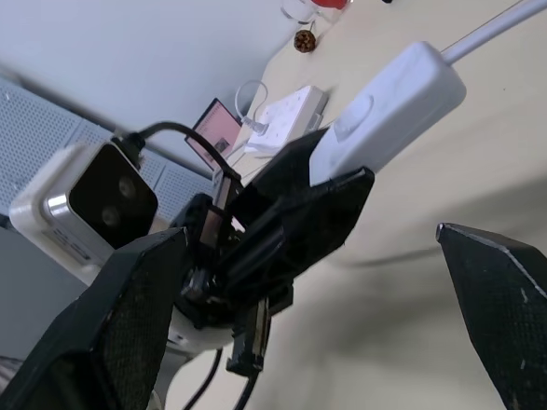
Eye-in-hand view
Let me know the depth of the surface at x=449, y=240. 9.5 cm
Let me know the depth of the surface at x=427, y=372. 17.6 cm
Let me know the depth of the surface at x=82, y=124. 129.1 cm
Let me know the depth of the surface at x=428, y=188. 23.1 cm
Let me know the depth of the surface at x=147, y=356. 7.5 cm
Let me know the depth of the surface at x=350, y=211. 12.0 cm
